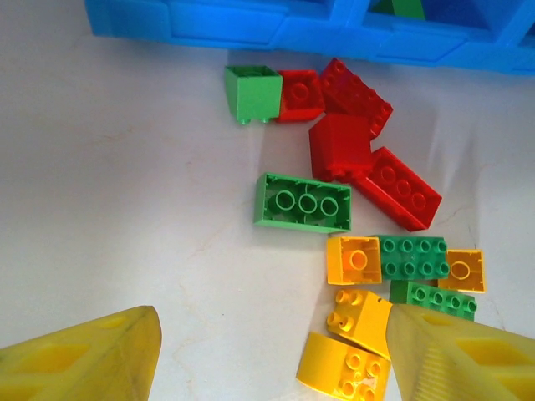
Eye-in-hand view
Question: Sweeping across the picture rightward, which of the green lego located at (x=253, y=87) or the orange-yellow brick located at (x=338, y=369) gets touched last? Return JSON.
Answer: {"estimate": "the orange-yellow brick"}

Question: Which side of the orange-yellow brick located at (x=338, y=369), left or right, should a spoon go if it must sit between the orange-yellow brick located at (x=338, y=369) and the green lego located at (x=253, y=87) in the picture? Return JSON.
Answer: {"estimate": "left"}

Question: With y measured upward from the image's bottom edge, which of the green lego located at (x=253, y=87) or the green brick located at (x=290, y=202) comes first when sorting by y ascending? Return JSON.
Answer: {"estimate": "the green brick"}

